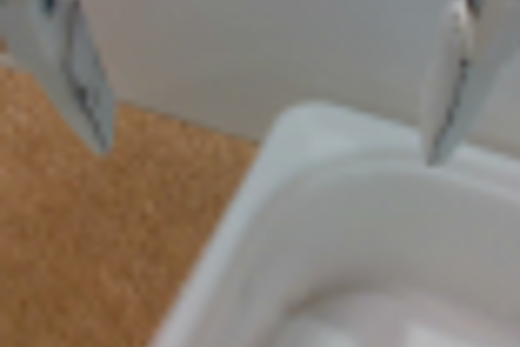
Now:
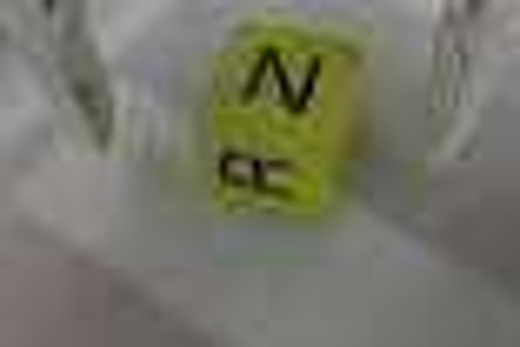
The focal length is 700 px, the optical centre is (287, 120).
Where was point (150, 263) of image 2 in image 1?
out of view
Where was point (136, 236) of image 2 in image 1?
out of view
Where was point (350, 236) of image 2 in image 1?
out of view
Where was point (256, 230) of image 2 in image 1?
out of view
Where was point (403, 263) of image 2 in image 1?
out of view
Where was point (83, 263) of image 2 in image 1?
out of view
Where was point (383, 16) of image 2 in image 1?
out of view
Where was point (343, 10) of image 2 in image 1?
out of view
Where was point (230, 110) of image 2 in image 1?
out of view
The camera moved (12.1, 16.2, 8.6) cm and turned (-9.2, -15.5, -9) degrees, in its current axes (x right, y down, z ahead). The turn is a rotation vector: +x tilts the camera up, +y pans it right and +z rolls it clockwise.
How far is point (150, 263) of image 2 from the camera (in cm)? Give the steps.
In image 1: out of view, so can't triangulate
Depth by eye ≈ 18.3 cm
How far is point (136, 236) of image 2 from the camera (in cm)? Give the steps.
In image 1: out of view, so can't triangulate
Depth by eye ≈ 18.7 cm
